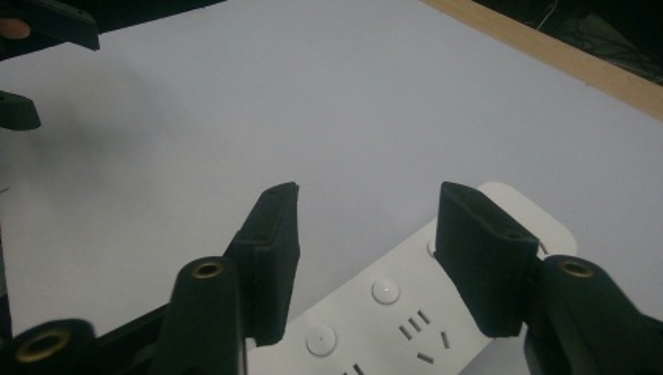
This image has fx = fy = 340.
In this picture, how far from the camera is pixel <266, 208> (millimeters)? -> Approximately 86 millimeters.
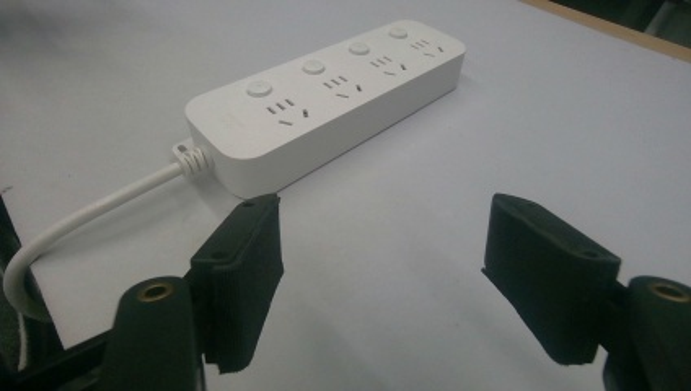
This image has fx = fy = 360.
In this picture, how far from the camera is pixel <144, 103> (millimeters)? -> Approximately 251 millimeters.
